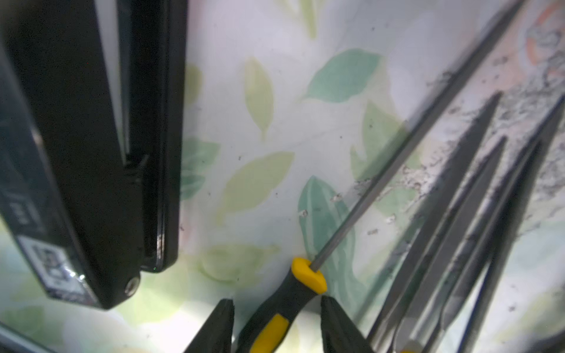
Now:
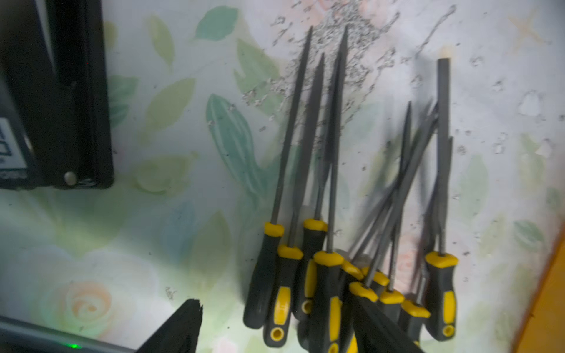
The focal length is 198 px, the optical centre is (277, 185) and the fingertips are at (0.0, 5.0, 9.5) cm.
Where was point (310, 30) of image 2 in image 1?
[496, 97]
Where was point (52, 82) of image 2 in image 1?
[119, 172]
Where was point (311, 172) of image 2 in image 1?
[431, 300]
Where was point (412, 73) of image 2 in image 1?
out of view
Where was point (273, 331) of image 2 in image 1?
out of view
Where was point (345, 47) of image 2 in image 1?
[552, 130]
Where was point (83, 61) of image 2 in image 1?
[158, 126]
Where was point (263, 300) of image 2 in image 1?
out of view
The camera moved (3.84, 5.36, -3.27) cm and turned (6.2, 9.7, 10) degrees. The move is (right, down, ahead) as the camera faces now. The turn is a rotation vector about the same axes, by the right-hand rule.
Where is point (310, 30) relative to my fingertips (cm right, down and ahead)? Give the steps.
Match in image 1: (496, 97)
Lens distortion: small
Without the rotation = (496, 97) rotated by (-6.2, -9.7, -10) degrees = (413, 105)
Shift in x = 413 - 310 = 103 px
Pixels from centre = 413 - 277 = 136 px
Depth = (focal length * move right - pixels from centre * move ahead) / shift = (198 * 3.84 - 136 * (-3.27)) / 103 = (760.32 - (-444.72)) / 103 = 1205.04 / 103 = 11.7 cm
Right of the camera: about 2.0 cm
Down from the camera: about -8.6 cm
From the fingertips = (right, down, depth) - fingertips = (2.0, -8.6, 11.7) - (0.0, 5.0, 9.5) = (2.0, -13.6, 2.2) cm
If I closed now, would that point be between the fingertips? no
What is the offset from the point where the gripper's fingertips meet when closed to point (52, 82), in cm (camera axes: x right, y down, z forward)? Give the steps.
Match in image 1: (119, 172)
Lens distortion: small
Without the rotation = (119, 172) rotated by (-6.2, -9.7, -10) degrees = (56, 229)
Shift in y = 229 - 82 = 147 px
Pixels from centre = 229 - 185 = 44 px
Depth = (focal length * move down - pixels from centre * move ahead) / shift = (198 * 5.36 - 44 * (-3.27)) / 147 = (1061.28 - (-143.88)) / 147 = 1205.16 / 147 = 8.2 cm
Right of the camera: about -9.3 cm
Down from the camera: about -4.0 cm
From the fingertips = (right, down, depth) - fingertips = (-9.3, -4.0, 8.2) - (0.0, 5.0, 9.5) = (-9.3, -9.0, -1.3) cm
If I closed now, would that point be between the fingertips? no
